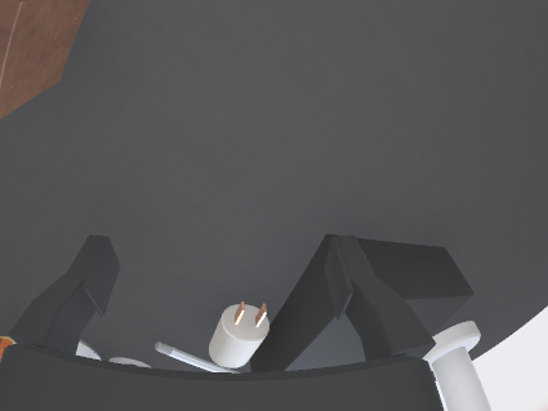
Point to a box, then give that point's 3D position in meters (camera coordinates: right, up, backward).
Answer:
[335, 342], at (0.033, -0.071, -0.146)

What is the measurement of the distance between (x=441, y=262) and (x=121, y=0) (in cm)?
20.2

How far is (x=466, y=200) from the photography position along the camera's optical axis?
6.07 inches

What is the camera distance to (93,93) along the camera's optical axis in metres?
0.093

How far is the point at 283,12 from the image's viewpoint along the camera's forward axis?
8.6cm

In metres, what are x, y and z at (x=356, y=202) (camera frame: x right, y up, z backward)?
(0.039, 0.001, -0.142)

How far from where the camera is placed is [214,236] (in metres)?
0.144

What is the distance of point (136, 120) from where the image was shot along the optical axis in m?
0.103

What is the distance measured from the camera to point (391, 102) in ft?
0.367

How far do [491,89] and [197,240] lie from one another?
0.532ft

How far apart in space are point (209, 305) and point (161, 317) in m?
0.037

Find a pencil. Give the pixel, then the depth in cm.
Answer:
[190,358], 21.9 cm

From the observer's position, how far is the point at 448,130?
0.124 m

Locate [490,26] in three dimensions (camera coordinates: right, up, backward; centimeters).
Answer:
(9.9, 7.4, -9.3)

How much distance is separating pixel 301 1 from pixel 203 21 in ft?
0.111

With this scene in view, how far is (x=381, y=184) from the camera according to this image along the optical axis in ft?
0.450

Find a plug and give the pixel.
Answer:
[239, 334]
